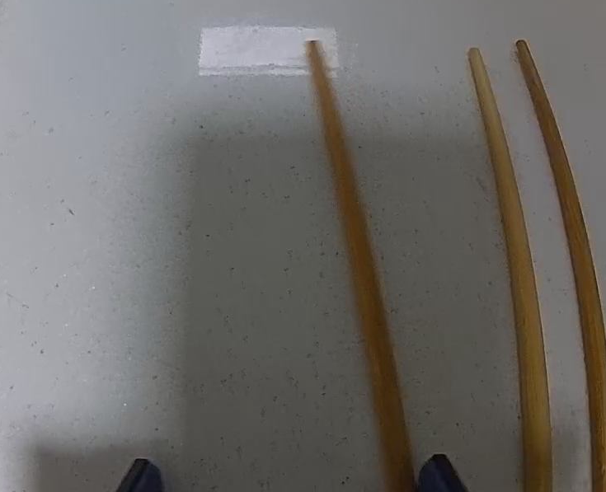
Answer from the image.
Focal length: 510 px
point 223,377 depth value: 12.3 cm.
point 539,222 depth value: 14.5 cm.
point 568,179 depth value: 15.1 cm.
point 232,338 depth value: 12.7 cm.
point 29,120 depth value: 14.5 cm.
